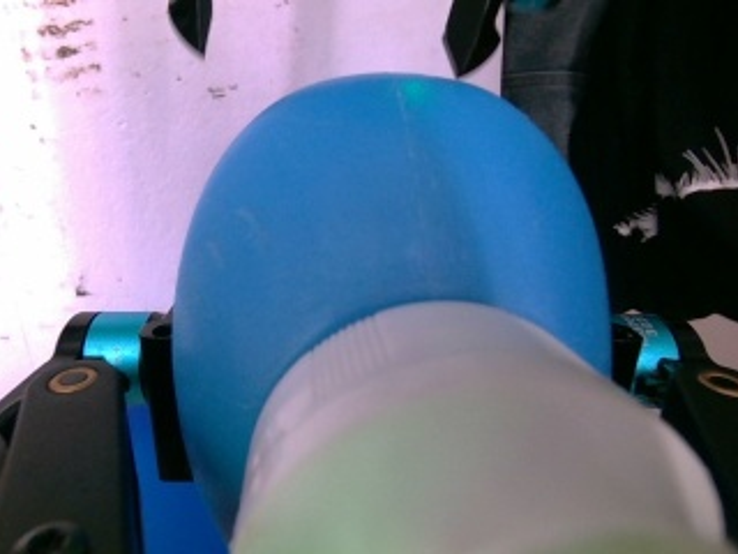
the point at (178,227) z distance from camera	0.288 m
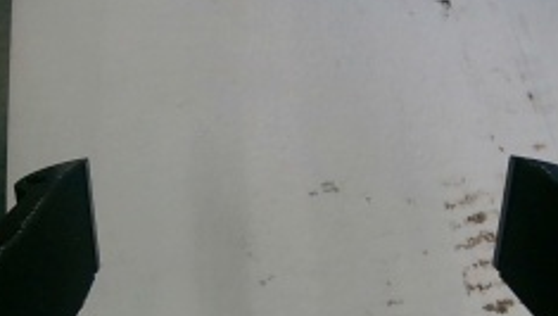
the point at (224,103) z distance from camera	0.281 m
